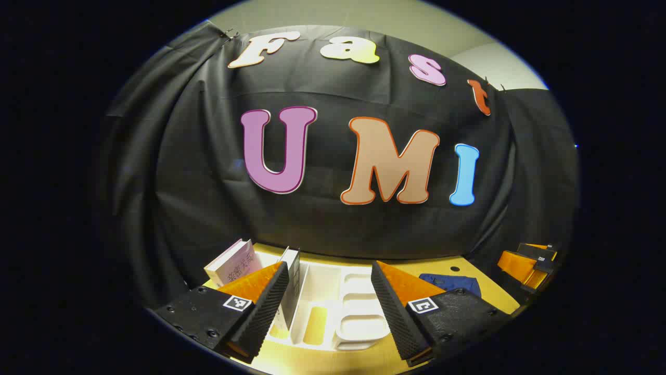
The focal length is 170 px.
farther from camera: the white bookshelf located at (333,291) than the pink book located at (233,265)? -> yes
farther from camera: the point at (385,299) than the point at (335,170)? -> no
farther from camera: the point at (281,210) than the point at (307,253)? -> no
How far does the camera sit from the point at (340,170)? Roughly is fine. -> 497 mm
